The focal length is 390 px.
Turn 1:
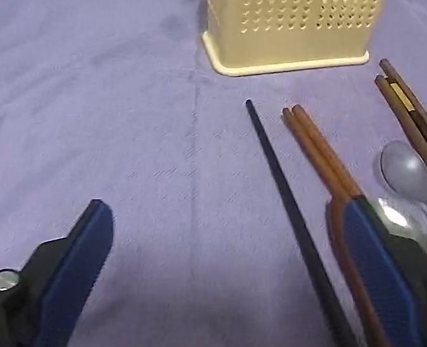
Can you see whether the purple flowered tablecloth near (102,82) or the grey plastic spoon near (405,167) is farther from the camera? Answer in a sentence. I'd go with the purple flowered tablecloth.
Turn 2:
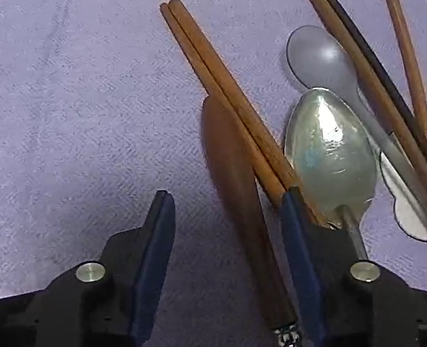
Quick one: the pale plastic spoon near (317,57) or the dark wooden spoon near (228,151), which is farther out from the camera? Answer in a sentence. The pale plastic spoon is further.
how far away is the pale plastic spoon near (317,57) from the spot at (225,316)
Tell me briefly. 12.0 centimeters
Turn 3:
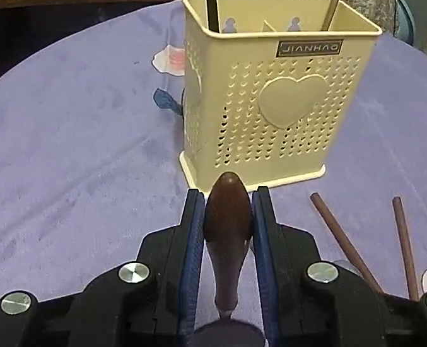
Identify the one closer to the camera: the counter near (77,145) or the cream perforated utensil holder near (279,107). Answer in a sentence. The cream perforated utensil holder is closer to the camera.
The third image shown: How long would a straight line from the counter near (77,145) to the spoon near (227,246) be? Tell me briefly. ~28.5 centimeters
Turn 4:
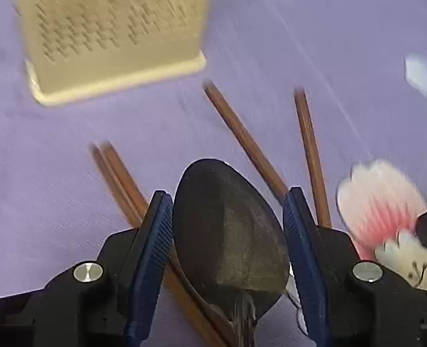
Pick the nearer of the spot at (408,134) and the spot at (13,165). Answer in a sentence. The spot at (13,165) is nearer.
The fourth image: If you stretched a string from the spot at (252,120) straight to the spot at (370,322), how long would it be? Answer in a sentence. It comes to 20.8 centimeters.
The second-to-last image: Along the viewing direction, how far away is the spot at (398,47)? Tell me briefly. 60.3 centimeters.
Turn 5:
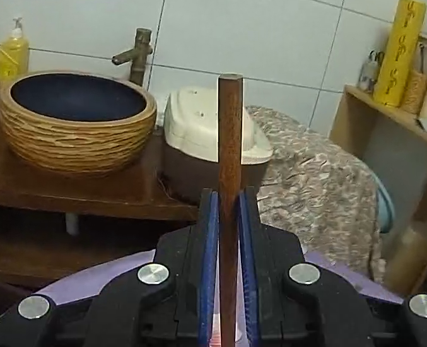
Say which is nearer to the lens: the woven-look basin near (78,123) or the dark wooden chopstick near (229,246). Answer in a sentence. The dark wooden chopstick is closest.
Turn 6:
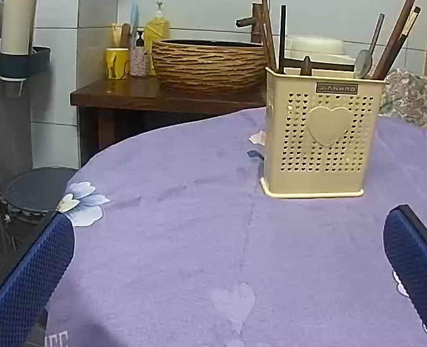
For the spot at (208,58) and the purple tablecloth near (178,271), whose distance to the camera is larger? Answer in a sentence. The spot at (208,58) is more distant.
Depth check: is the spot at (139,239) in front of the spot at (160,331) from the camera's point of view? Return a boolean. False
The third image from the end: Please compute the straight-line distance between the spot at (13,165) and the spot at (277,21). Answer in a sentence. They're about 27.1 centimeters apart.
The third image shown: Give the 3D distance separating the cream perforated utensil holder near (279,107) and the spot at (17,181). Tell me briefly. Around 23.5 centimeters.
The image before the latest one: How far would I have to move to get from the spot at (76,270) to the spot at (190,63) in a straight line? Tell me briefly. Somewhere around 69.4 centimeters.
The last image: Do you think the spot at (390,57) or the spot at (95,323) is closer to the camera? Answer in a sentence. That would be the spot at (95,323).
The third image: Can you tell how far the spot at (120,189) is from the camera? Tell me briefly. Roughly 33.2 centimeters.
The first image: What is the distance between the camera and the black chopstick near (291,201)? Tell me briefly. About 20.8 centimeters.
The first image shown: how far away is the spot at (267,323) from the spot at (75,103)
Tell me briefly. Somewhere around 18.2 centimeters.
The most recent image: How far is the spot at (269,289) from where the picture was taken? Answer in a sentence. It's 31.7 centimeters away.
